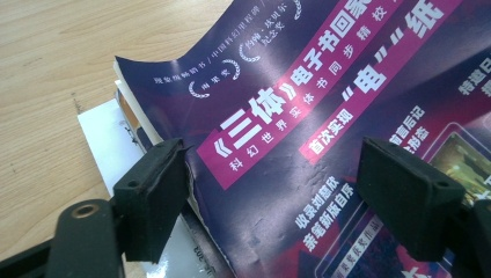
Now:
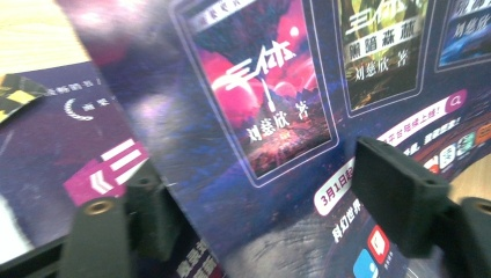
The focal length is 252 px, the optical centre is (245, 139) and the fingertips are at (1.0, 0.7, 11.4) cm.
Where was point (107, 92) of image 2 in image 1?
[217, 69]
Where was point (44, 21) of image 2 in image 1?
[162, 32]
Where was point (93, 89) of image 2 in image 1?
[206, 70]
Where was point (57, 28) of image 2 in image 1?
[172, 35]
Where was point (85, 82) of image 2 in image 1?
[200, 65]
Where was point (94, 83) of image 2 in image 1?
[206, 64]
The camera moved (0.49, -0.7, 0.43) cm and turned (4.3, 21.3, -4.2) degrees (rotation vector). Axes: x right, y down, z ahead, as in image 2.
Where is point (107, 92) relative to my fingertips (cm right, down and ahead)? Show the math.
Match in image 1: (217, 69)
Lens distortion: small, but the shift is too small to rely on once the turn is undone
Depth ≈ 12.1 cm
Right of the camera = (x - centre x) * depth / focal length = (107 - 245) * 12.1 / 252 = -6.6 cm
Down from the camera = (y - centre y) * depth / focal length = (92 - 139) * 12.1 / 252 = -2.3 cm
Offset = (right, down, depth) - fingertips = (-6.6, -2.3, 12.1) - (1.0, 0.7, 11.4) = (-7.6, -3.0, 0.7) cm
Between the fingers? no
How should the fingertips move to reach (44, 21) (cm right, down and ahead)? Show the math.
Match in image 1: (162, 32)
Lens distortion: small, but the shift is too small to rely on once the turn is undone
Depth ≈ 17.0 cm
Right of the camera = (x - centre x) * depth / focal length = (44 - 245) * 17.0 / 252 = -13.6 cm
Down from the camera = (y - centre y) * depth / focal length = (21 - 139) * 17.0 / 252 = -8.0 cm
Offset = (right, down, depth) - fingertips = (-13.6, -8.0, 17.0) - (1.0, 0.7, 11.4) = (-14.6, -8.7, 5.6) cm
Between the fingers? no
